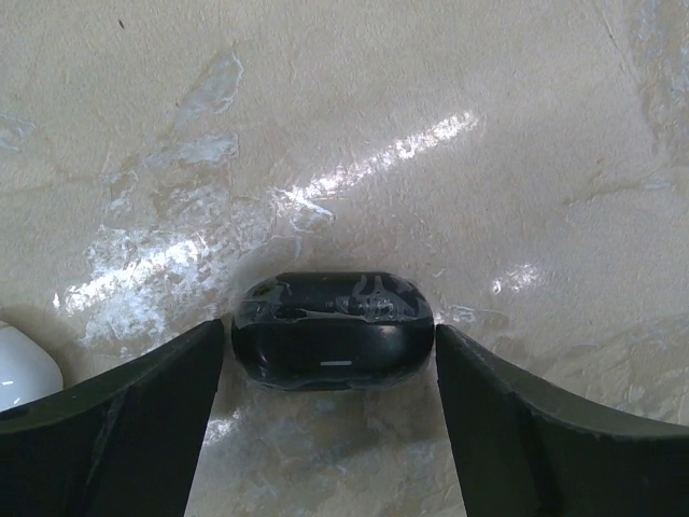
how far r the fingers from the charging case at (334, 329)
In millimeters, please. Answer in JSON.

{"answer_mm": 18}

